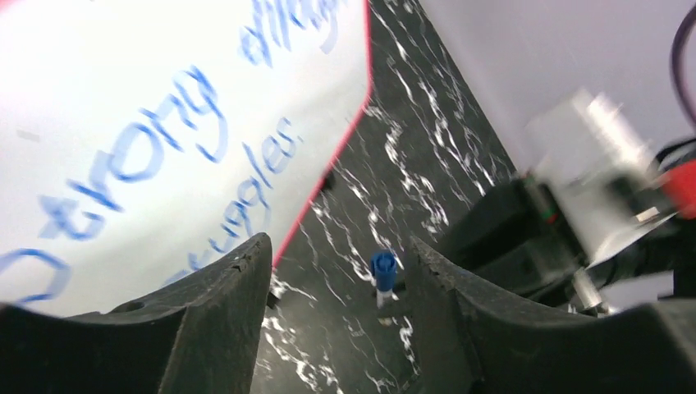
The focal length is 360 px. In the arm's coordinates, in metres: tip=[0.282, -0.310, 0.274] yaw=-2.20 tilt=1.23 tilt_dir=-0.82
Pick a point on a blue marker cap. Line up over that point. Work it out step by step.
Blue marker cap: pixel (380, 274)
Spot straight below the gripper: (219, 283)
Error right in the image ≈ 0.064 m
Error up in the image ≈ -0.005 m (measured parallel to the ground, though from here the point appears above the landing spot)
Image right, in the arm's axes = (cos(yaw), sin(yaw)) = (cos(-2.20), sin(-2.20)) = (-0.589, -0.808)
Image up, in the arm's axes = (-sin(yaw), cos(yaw)) = (0.808, -0.589)
Move = error right × image right + error up × image up = 0.064 × (-0.589, -0.808) + (-0.005) × (0.808, -0.589) = (-0.042, -0.049) m
Target = tip + move = (0.282, -0.310) + (-0.042, -0.049) = (0.240, -0.359) m
Distance to move = √((-0.042)² + (-0.049)²) = 0.065 m
Lined up to begin with (within 0.02 m)? 0.065 ≥ 0.02, so no
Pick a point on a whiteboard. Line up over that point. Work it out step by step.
Whiteboard: pixel (182, 103)
Spot straight below the gripper: (219, 283)
Error right in the image ≈ -0.065 m
Error up in the image ≈ 0.085 m
Image right, in the arm's axes = (cos(yaw), sin(yaw)) = (cos(-2.20), sin(-2.20)) = (-0.589, -0.808)
Image up, in the arm's axes = (-sin(yaw), cos(yaw)) = (0.808, -0.589)
Move = error right × image right + error up × image up = -0.065 × (-0.589, -0.808) + 0.085 × (0.808, -0.589) = (0.107, 0.002) m
Target = tip + move = (0.282, -0.310) + (0.107, 0.002) = (0.389, -0.308) m
Distance to move = √(0.107² + 0.002²) = 0.107 m
Lined up to begin with (within 0.02 m)? 0.107 ≥ 0.02, so no
